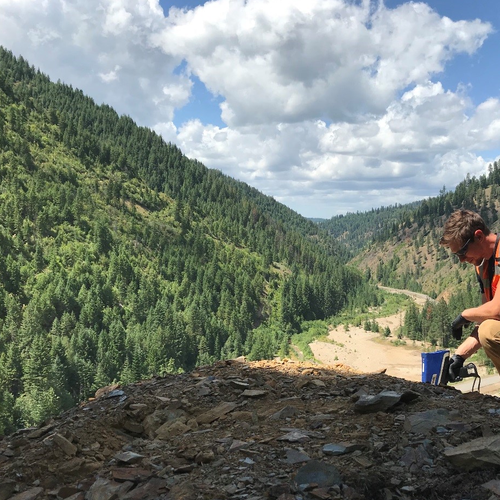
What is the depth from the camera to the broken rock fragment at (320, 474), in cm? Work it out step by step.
Edges: (294, 478), (341, 479)
Real size parallel to the image plane ≈ 36.2 cm
Size in the image = √((341 - 294)² + (479 - 478)²) = 47 px
Focal length ≈ 450 px
Depth = focal length · real size / size in the image = 450 · 36.2 / 47 = 346.6 cm
